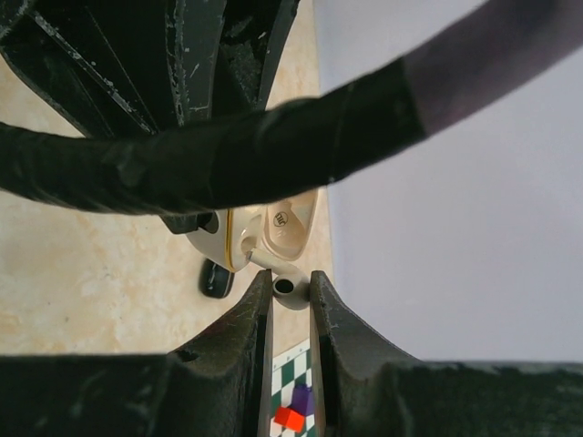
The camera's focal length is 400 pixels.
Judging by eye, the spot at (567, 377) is 3 cm from the camera.
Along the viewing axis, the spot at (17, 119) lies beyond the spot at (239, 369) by 25 cm.
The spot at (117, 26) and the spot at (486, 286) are 66 cm apart.
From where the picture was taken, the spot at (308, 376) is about 69 cm away.
